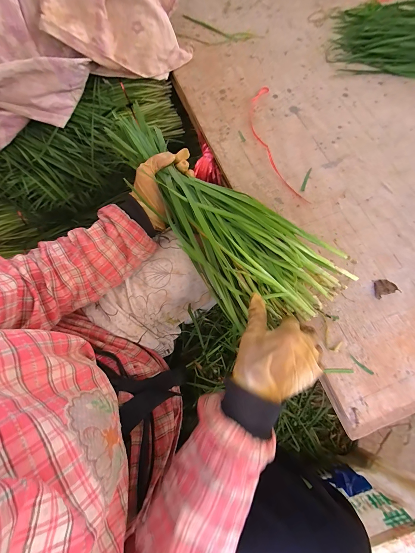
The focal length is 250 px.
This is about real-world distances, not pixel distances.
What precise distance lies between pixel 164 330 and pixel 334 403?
11.67 inches

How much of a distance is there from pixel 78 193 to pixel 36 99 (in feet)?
0.71

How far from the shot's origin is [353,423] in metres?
0.35

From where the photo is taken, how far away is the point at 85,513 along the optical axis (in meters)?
0.18

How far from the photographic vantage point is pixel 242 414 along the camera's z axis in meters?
0.24

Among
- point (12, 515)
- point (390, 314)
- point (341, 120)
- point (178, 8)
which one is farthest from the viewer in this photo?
point (178, 8)

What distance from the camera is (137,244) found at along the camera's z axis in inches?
14.53

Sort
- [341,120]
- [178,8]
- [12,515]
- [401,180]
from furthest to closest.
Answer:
[178,8], [341,120], [401,180], [12,515]

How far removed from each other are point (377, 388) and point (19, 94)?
81.0 centimetres

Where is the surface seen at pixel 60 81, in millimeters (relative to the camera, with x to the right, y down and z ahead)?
(-285, -377, 477)

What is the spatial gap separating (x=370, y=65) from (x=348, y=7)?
0.22 meters

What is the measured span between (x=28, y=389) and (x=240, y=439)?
19.6 cm

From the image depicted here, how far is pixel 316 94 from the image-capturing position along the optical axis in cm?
54.2

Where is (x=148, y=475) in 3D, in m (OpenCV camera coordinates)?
(-0.075, 0.256, 0.316)

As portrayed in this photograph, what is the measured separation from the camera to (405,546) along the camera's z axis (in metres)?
0.33

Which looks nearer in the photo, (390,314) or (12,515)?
(12,515)

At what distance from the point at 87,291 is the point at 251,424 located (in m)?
0.27

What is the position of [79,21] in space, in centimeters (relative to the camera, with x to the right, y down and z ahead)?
(-24.4, -48.7, 47.1)

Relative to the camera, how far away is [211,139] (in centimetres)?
51.1

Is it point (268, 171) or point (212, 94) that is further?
point (212, 94)

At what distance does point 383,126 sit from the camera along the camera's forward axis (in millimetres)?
511

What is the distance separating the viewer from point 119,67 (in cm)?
51.6

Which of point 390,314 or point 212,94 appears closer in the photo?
point 390,314
